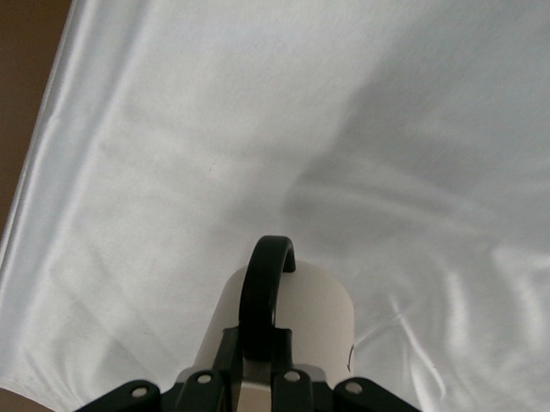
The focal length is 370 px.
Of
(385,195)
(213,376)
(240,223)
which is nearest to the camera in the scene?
(213,376)

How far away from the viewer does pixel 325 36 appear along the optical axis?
23.0 cm

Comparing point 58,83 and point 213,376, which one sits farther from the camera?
point 58,83

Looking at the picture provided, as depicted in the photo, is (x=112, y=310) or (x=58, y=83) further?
(x=112, y=310)

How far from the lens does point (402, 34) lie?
222 mm

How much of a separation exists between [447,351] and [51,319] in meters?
0.438

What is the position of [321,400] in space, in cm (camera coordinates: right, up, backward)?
(1.4, -6.0, -11.1)

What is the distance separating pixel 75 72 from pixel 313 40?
0.173m

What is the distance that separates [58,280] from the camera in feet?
1.277

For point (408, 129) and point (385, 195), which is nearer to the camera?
point (408, 129)

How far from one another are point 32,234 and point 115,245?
0.282ft

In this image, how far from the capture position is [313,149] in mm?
267

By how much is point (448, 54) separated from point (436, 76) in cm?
1.4

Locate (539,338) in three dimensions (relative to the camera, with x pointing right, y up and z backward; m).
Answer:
(0.237, -0.119, -0.317)

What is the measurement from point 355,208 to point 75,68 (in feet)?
0.759

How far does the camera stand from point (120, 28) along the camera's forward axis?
0.249 m

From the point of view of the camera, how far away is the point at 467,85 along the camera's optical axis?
0.748 ft

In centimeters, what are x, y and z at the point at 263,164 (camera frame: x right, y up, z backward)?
(-0.9, 3.1, -28.0)

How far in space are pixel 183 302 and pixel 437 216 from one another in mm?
255

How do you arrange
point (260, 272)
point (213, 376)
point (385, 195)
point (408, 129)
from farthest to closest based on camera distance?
point (385, 195) > point (408, 129) > point (260, 272) > point (213, 376)

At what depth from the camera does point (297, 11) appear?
22.6 cm

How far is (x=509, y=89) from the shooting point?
22.5 centimetres

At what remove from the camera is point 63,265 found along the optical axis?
376 millimetres
